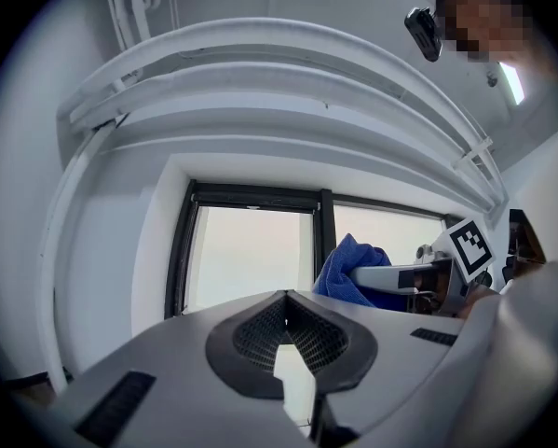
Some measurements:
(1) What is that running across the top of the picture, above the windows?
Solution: Those are long white pipes running along the wall and ceiling.
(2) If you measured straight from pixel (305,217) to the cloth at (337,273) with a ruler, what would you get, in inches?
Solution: About 32.9 inches.
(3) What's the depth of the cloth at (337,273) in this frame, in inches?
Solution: Depth: 5.6 inches.
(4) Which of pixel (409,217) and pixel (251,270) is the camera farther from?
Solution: It would be pixel (409,217).
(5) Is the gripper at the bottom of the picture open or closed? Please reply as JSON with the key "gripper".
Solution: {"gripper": "open"}
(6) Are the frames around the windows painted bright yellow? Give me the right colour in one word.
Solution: Black
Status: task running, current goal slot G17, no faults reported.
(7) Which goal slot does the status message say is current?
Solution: Goal slot G17
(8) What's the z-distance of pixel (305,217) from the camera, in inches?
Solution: Approximately 38.0 inches.
